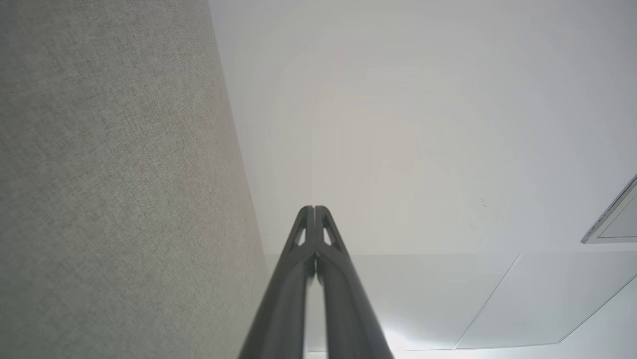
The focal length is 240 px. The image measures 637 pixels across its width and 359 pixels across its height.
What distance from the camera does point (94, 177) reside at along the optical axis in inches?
5.40

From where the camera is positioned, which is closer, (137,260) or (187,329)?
(137,260)

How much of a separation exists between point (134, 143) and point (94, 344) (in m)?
0.125

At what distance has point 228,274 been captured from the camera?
12.06 inches

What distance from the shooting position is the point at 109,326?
145mm

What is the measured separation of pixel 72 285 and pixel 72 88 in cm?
10.6

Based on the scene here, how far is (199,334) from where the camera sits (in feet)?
0.783

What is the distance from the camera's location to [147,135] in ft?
0.579

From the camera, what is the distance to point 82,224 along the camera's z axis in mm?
130

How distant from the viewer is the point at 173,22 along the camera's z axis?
214 mm

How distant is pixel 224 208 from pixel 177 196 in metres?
0.096

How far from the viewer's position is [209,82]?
0.285 metres

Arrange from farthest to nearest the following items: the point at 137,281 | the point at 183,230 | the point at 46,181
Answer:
the point at 183,230 → the point at 137,281 → the point at 46,181

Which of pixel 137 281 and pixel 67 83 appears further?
pixel 137 281

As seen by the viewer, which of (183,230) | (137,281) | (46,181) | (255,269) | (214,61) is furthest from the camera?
(255,269)

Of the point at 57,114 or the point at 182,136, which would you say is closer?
the point at 57,114

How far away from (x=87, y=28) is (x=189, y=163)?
0.123 metres

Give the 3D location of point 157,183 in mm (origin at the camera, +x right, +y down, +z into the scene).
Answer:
(-124, 9, 186)

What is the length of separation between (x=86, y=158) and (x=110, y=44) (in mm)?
73

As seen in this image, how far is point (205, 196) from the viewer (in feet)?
0.835

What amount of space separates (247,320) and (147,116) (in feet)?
1.082

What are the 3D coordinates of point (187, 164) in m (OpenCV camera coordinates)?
(-0.121, -0.006, 0.225)

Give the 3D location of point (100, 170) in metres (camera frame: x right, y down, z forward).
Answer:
(-0.129, -0.001, 0.141)
